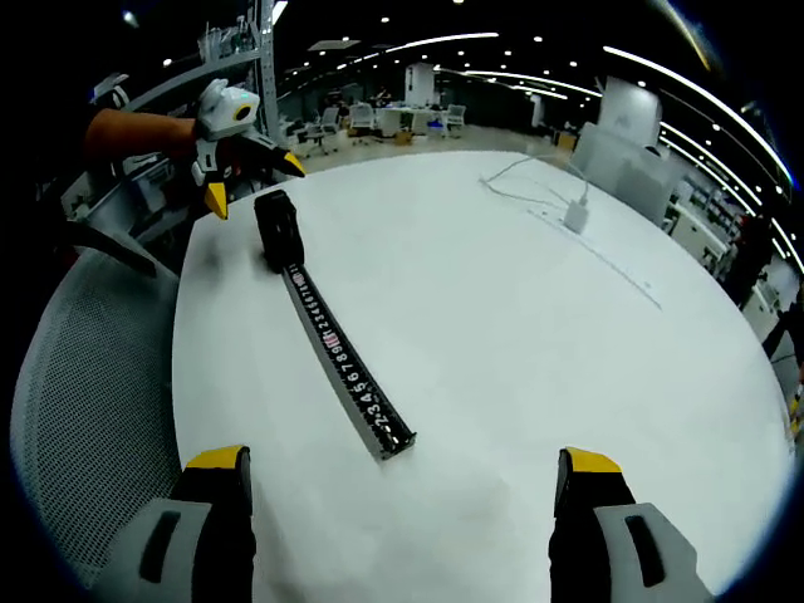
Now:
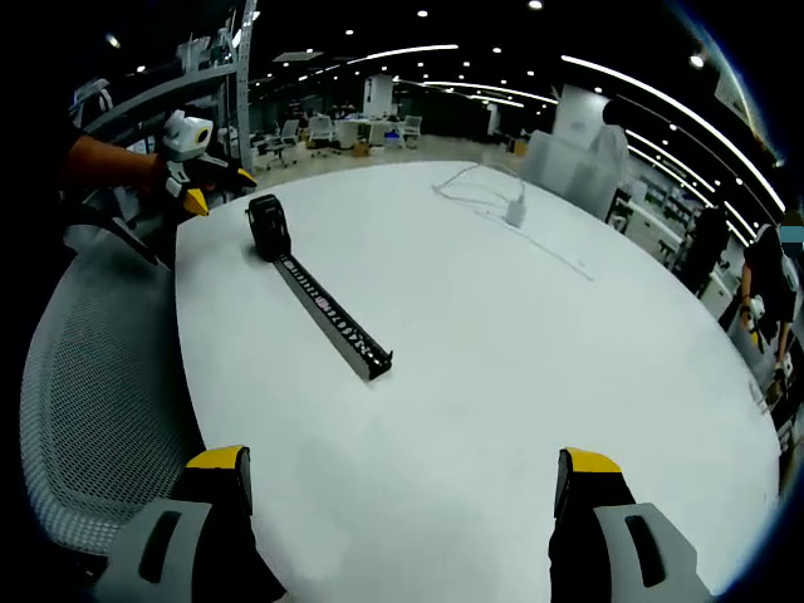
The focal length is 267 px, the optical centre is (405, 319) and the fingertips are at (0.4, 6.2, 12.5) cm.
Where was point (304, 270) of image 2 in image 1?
[316, 286]
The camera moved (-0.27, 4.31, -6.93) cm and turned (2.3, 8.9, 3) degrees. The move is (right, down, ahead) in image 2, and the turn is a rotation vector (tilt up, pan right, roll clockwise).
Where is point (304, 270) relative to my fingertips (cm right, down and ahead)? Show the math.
In image 1: (316, 286)
Lens distortion: too large to triangulate
Depth ≈ 30.4 cm
Right of the camera ≈ -12.2 cm
Down from the camera ≈ -5.9 cm
From the fingertips = (right, down, depth) - fingertips = (-12.2, -5.9, 30.4) - (0.4, 6.2, 12.5) = (-12.6, -12.1, 17.9) cm
Would the fingertips close on that exact spot? no
